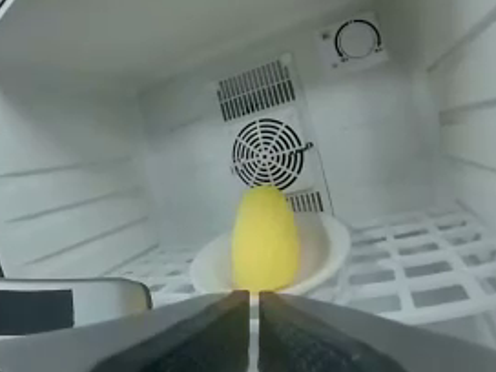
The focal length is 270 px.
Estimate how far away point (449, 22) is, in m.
0.14
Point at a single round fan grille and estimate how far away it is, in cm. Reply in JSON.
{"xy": [270, 154], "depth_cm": 29.2}
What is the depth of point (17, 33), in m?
0.17
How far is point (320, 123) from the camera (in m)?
0.28
